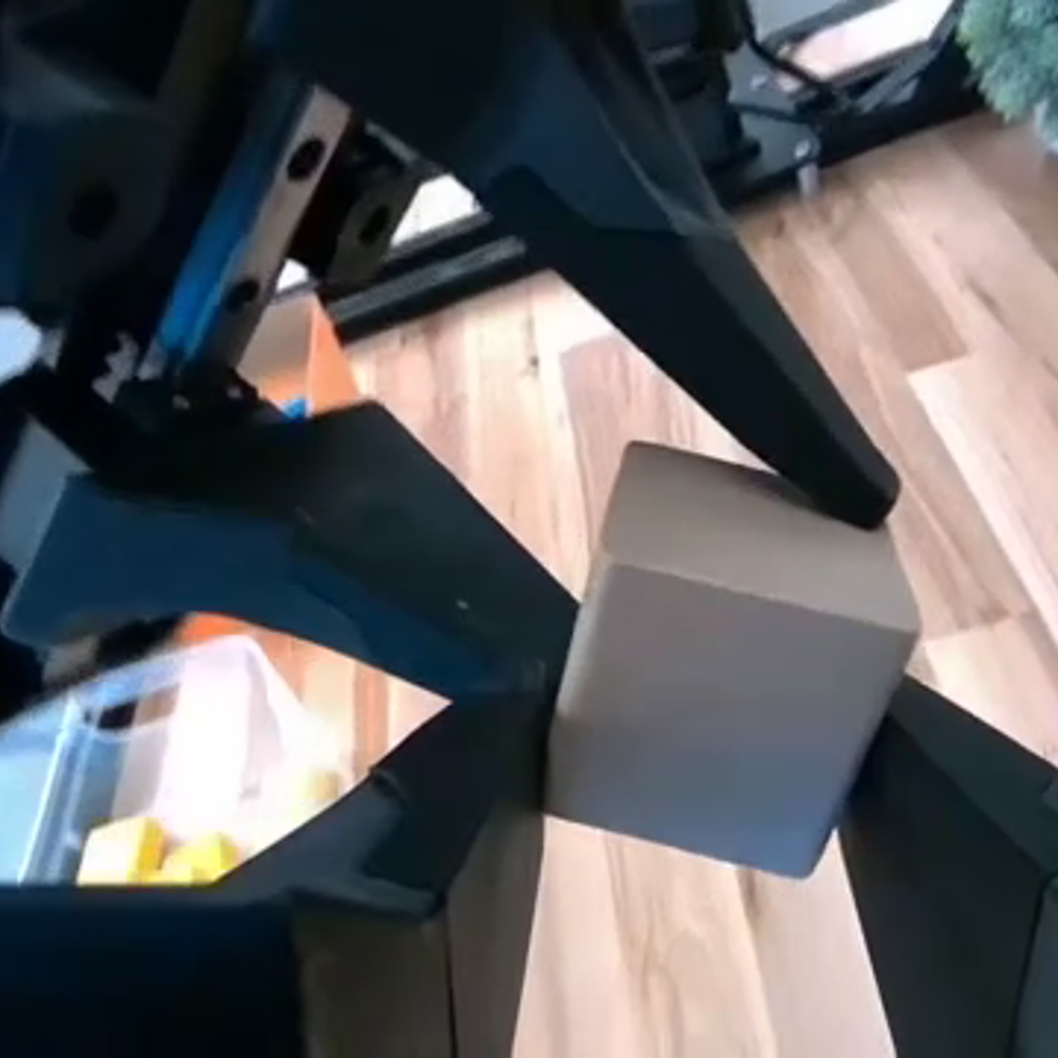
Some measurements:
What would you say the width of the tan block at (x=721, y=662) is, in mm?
About 30 millimeters.
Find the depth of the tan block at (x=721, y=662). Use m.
It's roughly 0.089 meters from the lens.
